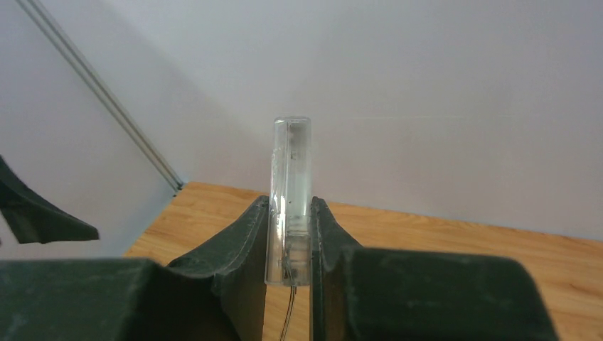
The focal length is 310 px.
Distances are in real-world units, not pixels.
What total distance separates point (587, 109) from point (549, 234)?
0.241 meters

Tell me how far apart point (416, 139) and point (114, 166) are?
32.07 inches

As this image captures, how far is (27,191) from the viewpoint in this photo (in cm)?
30.7

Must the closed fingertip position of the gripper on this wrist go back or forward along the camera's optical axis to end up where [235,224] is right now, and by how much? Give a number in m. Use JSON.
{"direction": "back", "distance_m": 0.044}

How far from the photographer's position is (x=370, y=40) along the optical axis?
41.6 cm

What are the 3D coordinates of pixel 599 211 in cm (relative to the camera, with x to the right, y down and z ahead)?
(43.6, 6.2, 43.9)

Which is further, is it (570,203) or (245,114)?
(245,114)

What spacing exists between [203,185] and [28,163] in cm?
42.5

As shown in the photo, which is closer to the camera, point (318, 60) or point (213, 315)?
point (213, 315)

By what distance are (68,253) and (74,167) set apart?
0.226 meters

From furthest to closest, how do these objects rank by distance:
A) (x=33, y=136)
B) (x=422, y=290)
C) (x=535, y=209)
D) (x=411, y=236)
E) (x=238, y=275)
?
(x=33, y=136) > (x=411, y=236) > (x=535, y=209) > (x=238, y=275) > (x=422, y=290)

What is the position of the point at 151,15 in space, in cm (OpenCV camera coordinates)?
(-27.4, -28.6, 56.5)

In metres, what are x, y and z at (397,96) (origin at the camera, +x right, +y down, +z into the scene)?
(0.148, -0.109, 0.456)

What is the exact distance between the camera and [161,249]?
0.800 meters

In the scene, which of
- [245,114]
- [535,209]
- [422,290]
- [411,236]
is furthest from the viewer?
[245,114]

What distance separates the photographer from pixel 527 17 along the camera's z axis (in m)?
0.324

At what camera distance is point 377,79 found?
0.452 metres

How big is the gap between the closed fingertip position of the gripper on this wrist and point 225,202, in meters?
0.739

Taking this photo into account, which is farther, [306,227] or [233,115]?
[233,115]

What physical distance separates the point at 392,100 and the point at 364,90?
4.6cm

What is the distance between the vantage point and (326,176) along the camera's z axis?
2.184 feet

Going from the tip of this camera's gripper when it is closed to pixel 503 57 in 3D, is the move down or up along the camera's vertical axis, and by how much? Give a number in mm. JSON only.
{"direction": "up", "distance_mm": 151}

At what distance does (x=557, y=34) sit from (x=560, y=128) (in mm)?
127

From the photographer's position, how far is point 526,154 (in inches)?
16.86

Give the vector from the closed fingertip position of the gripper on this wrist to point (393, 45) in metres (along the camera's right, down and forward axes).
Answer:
(0.134, -0.183, 0.258)

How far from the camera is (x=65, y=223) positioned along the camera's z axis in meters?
0.323

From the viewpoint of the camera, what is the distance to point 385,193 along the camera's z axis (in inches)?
24.28
